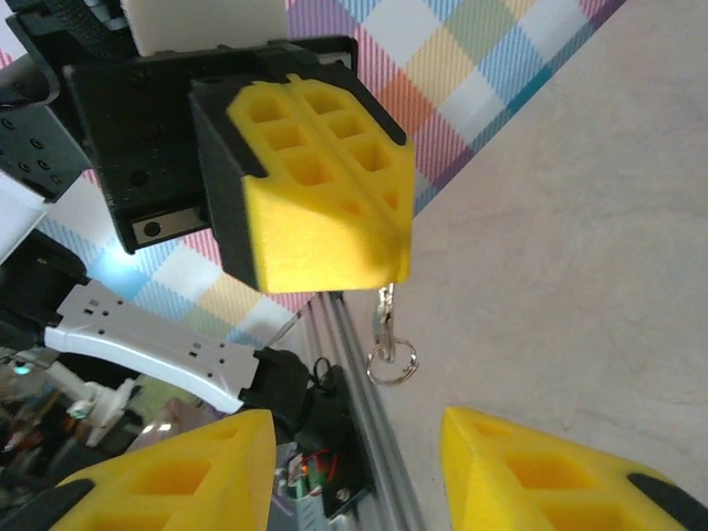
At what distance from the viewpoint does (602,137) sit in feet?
1.626

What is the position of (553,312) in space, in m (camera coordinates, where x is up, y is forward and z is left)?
(-0.043, 0.413, -0.195)

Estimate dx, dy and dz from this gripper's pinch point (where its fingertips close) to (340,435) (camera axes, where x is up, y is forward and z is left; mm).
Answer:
(-161, 413, 12)

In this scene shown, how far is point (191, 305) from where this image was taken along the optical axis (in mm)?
772

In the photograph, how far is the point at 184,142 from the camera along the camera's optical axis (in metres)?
0.137

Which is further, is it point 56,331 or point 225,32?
point 56,331

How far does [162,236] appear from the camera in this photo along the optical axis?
15.8 centimetres

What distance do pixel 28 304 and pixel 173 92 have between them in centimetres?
35.8

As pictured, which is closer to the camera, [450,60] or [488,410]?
[488,410]

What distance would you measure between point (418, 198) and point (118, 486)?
0.737m

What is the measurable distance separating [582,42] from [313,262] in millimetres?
799

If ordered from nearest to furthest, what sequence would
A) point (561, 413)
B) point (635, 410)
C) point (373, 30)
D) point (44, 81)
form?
point (44, 81) → point (635, 410) → point (561, 413) → point (373, 30)

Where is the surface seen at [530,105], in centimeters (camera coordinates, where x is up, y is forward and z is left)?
(24.0, 64.3, -27.0)

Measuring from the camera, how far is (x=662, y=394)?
308 mm

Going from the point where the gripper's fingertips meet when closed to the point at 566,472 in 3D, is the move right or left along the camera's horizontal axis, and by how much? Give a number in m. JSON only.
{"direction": "right", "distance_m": 0.033}

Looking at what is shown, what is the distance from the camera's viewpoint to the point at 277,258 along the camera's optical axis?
0.108 metres

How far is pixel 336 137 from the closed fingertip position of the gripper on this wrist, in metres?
0.074

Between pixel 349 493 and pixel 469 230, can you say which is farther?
pixel 469 230

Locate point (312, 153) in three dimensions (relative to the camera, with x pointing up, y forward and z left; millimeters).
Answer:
(29, 110, 9)

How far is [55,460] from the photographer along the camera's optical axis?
328.0cm

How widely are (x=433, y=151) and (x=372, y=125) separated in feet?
2.118

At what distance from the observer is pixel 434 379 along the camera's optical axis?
47.7 centimetres

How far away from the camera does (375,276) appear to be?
0.105m

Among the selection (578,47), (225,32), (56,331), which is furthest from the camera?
(578,47)

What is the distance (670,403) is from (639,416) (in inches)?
0.86

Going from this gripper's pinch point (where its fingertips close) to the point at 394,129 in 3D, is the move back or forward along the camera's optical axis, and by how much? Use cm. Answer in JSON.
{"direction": "forward", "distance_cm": 3.1}

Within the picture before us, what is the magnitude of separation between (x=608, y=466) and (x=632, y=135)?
509mm
